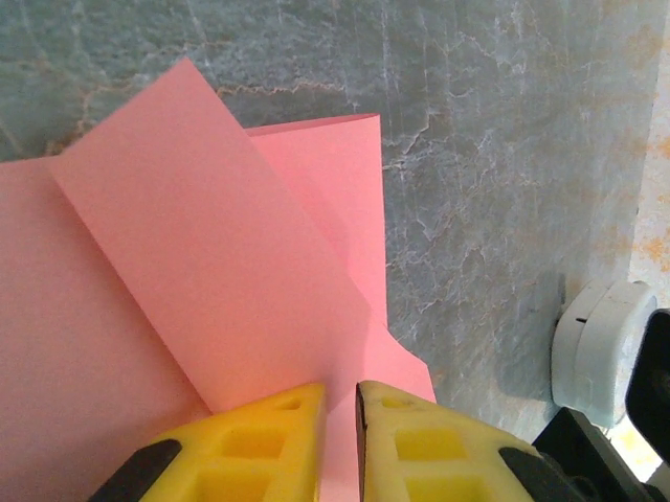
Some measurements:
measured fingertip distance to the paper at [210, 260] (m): 0.046
